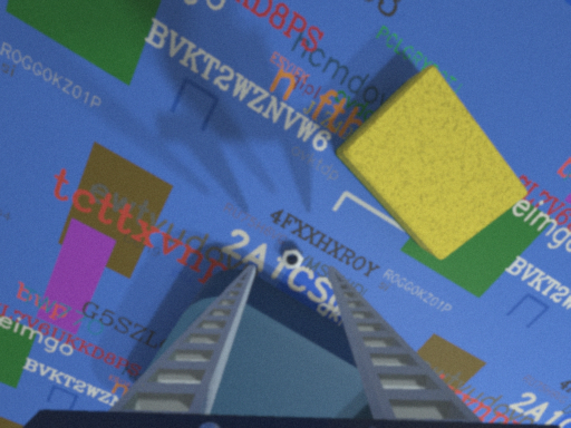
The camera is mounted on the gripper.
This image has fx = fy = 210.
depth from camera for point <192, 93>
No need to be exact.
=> Maybe 15 centimeters.
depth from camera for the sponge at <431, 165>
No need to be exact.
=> Maybe 13 centimeters.
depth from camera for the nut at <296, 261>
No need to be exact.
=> Maybe 18 centimeters.
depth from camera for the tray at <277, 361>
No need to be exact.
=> Maybe 21 centimeters.
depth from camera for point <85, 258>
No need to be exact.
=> Maybe 19 centimeters.
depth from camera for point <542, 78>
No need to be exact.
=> Maybe 15 centimeters.
